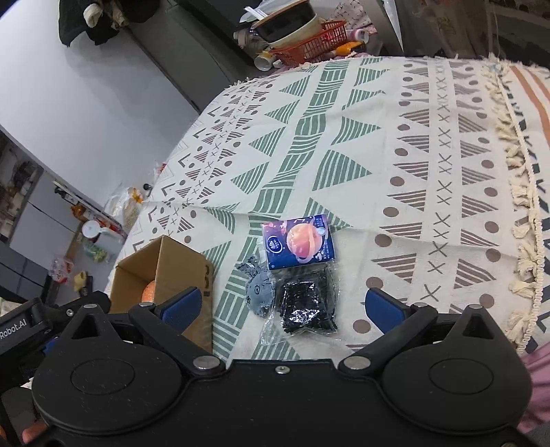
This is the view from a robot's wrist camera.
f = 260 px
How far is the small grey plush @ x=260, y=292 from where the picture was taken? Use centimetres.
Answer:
27
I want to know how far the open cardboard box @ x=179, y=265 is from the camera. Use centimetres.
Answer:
30
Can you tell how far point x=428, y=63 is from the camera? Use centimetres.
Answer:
34
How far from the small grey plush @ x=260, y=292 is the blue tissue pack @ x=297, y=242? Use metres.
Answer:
0.07
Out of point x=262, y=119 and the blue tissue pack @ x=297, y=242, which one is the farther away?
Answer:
point x=262, y=119
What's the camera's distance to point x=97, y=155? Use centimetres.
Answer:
110
